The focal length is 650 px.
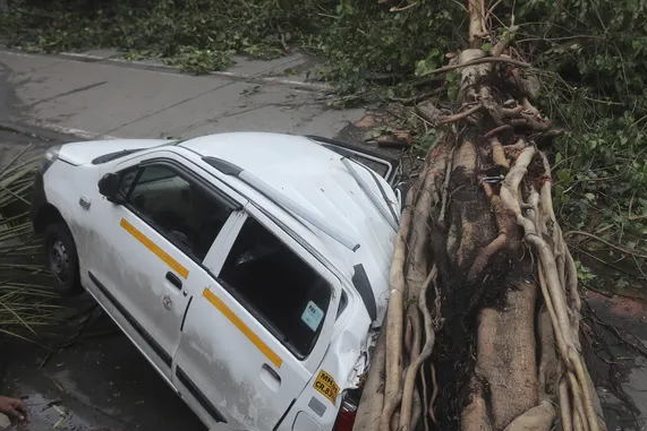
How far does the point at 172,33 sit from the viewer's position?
13.3 meters

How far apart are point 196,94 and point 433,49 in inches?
145

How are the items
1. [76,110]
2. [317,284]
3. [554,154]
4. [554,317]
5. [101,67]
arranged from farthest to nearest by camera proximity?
[101,67] > [76,110] > [554,154] > [317,284] > [554,317]

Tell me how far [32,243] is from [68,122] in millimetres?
4379

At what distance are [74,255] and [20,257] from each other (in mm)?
1017

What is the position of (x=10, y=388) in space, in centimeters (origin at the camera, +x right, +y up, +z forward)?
(-199, -114, 461)

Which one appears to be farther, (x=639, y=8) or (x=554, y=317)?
(x=639, y=8)

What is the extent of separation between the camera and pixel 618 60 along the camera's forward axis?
700 cm

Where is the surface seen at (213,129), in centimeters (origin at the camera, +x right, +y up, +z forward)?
(-133, 109, 861)

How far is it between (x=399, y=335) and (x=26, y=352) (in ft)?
10.4

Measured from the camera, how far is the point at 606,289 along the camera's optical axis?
472cm

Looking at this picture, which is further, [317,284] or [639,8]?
[639,8]

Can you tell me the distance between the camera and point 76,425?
4253 millimetres

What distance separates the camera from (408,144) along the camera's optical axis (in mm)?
7193

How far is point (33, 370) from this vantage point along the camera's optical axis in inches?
188

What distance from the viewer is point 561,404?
2.35m

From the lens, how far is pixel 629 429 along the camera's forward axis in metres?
3.54

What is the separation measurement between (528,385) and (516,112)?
2.75 metres

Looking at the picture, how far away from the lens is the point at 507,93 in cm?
566

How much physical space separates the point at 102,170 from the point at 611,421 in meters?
3.59

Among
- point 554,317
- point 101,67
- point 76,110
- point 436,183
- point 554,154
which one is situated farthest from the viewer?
point 101,67

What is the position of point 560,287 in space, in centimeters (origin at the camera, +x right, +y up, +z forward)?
(112, -34, 292)

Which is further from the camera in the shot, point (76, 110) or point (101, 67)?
point (101, 67)
